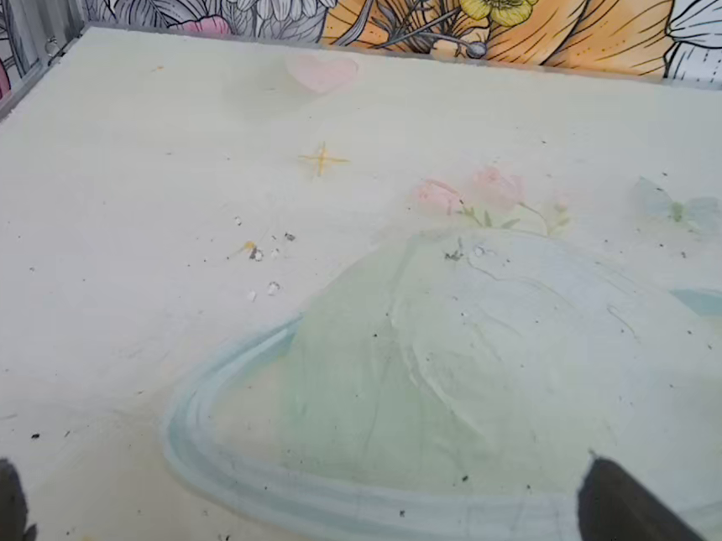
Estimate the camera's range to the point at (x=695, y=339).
Around 27.4cm.
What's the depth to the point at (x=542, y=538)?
Around 21.3cm.
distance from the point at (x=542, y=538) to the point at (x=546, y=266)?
Around 12.2cm.
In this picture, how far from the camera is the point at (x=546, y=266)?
Around 29.4cm.
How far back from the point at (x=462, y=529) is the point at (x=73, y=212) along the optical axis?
Around 7.8cm.
